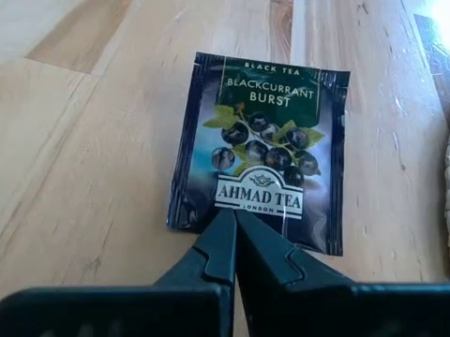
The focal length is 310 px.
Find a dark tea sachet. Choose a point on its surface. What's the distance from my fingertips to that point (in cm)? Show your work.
Where the fingertips would meet: at (238, 221), depth: about 10.9 cm
Dark tea sachet: at (261, 157), depth: about 12.0 cm
Forward = object depth - fingertip depth = 12.0 - 10.9 = 1.1 cm
Right of the fingertips: about 1.0 cm
Down from the fingertips: about -2.3 cm
Total distance = sqrt(forward^2 + right^2 + down^2) = sqrt(1.1^2 + 1.0^2 + (-2.3)^2) = 2.7 cm
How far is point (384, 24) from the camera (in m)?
0.23
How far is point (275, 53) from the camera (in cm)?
19.4
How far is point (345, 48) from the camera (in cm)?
20.8
